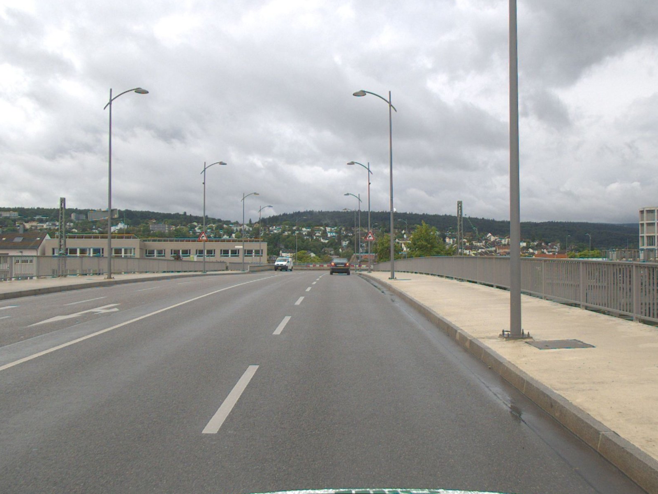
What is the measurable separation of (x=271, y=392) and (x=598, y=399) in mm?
3395

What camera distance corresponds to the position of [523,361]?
8413mm

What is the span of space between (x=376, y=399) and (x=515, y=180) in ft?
14.0

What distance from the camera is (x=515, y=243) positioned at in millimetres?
9692

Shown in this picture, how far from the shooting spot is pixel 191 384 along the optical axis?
7.69 metres

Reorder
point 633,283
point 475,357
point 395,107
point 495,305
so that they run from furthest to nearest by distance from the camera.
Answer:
point 395,107, point 495,305, point 633,283, point 475,357

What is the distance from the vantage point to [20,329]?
12.5 m

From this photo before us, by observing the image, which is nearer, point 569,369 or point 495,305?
point 569,369

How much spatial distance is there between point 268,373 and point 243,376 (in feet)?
1.17

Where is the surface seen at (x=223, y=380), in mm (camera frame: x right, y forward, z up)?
(-1265, 7993, -1515)

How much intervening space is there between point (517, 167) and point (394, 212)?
2198cm

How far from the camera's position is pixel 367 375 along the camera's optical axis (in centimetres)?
837

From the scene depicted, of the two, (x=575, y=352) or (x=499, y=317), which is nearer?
(x=575, y=352)

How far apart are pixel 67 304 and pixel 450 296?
10.0m

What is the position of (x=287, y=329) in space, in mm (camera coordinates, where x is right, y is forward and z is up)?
(-769, 12444, -1460)

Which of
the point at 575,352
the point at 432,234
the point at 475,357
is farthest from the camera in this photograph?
the point at 432,234

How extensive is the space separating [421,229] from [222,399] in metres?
72.9

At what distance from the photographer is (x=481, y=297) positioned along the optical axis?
1741 cm

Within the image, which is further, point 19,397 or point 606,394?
point 19,397

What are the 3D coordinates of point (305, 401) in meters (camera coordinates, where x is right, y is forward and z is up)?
(-0.25, 6.98, -1.54)

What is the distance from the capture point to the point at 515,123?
9.72 meters

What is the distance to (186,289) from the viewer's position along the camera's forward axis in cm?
2268

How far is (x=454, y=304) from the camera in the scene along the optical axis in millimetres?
15904
